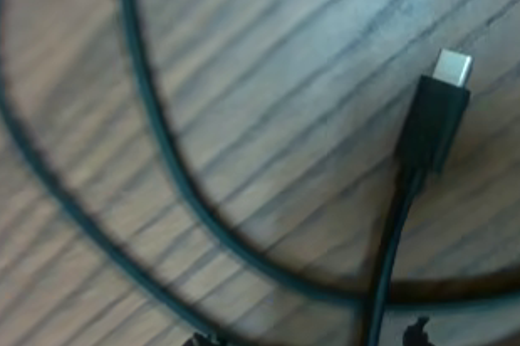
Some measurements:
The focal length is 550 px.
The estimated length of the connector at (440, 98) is 2.9 centimeters.
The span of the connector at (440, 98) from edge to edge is 1.2 centimeters.
